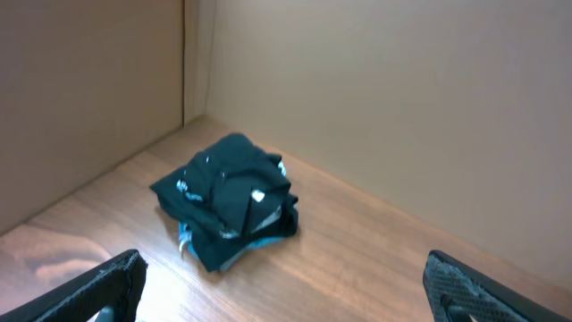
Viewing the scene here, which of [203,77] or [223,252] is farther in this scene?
[203,77]

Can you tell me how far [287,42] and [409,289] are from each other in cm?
68.6

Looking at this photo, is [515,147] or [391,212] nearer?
[515,147]

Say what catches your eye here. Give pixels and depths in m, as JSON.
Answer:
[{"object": "T-shirt", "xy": [228, 182], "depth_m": 0.601}]

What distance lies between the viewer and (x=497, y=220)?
2.507ft

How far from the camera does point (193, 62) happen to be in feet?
2.870

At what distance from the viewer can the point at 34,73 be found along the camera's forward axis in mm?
501

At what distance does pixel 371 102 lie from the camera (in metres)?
0.750

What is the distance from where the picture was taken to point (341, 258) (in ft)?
2.311

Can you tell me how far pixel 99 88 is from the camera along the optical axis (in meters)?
0.629

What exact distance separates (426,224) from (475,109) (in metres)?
0.369

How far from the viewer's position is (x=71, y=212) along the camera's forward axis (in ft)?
2.087

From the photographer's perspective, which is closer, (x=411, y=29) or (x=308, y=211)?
(x=411, y=29)

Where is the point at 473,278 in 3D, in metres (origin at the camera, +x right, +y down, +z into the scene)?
(0.047, 0.030, 0.073)

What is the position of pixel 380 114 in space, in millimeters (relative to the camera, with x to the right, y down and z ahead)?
(244, -124, 754)

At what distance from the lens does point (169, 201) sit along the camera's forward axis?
59.4 cm

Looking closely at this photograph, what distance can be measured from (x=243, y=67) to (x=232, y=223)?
509mm

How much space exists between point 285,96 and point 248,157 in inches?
11.54
